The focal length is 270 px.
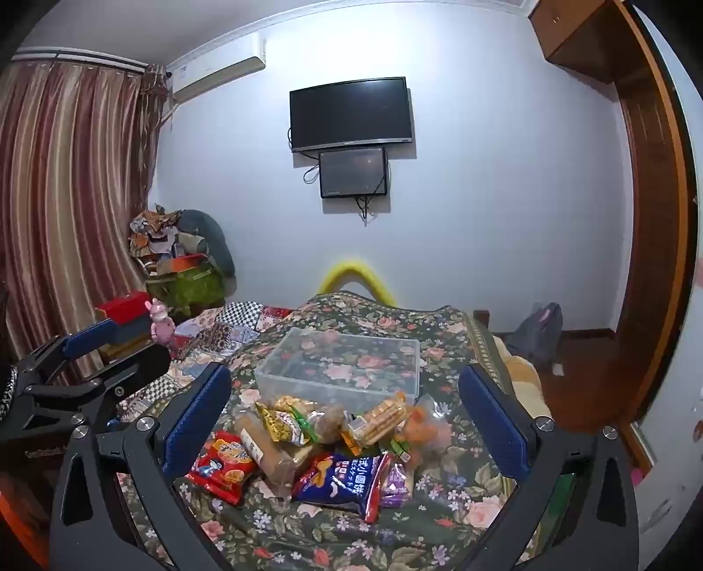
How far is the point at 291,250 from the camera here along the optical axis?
174.6 cm

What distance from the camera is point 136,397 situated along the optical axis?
0.642 m

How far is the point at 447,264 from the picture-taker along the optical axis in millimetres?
1559

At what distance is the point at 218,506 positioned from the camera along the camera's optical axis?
22.6 cm

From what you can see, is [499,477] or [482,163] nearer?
[499,477]

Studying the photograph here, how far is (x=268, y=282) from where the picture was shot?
1853 mm

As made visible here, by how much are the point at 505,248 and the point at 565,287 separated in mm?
573

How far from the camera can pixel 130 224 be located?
1571mm

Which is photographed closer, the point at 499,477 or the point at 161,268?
the point at 499,477

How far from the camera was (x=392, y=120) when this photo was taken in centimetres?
129.5

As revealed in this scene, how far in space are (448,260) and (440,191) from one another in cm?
41.9

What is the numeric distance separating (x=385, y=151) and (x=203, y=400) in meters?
1.571

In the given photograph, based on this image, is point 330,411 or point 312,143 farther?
point 312,143

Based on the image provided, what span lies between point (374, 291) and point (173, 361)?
1210 mm

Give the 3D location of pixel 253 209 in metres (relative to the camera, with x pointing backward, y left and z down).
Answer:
(-1.715, 0.607, -0.555)

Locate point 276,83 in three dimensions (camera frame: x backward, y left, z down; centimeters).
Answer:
(-140.3, 45.3, -141.4)

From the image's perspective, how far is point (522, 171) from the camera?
1.261m

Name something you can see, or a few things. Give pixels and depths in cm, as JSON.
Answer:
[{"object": "pink toy", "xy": [161, 325], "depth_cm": 101.7}, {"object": "patchwork quilt", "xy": [219, 333], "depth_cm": 111.7}, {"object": "yellow-green packet", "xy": [283, 421], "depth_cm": 30.5}, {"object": "long biscuit sleeve", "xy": [268, 452], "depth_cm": 25.9}, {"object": "blue packet", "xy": [340, 481], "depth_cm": 24.3}, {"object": "cracker pack", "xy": [379, 417], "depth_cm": 30.8}]
